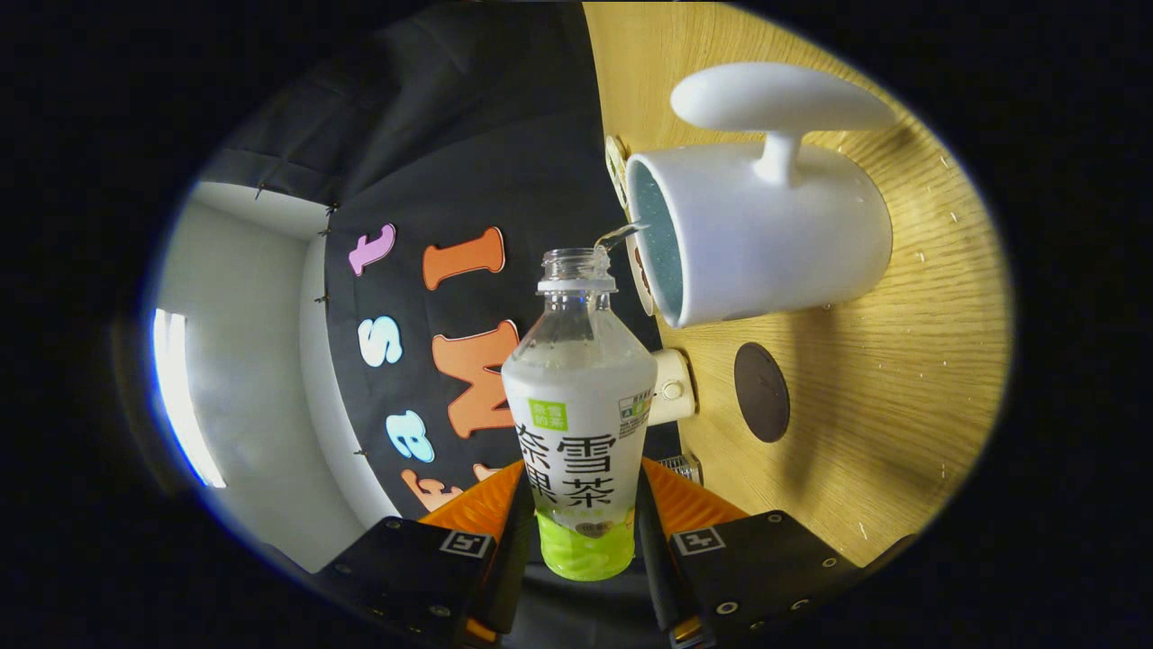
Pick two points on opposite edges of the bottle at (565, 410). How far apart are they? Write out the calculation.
True span ≈ 5.0 cm
Edge pixels: (514, 419), (652, 397)
Apparent span = √((652 - 514)² + (419 - 397)²) = 140 px
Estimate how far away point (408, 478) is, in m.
0.869
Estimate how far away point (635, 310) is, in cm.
69.3
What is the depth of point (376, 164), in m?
0.786
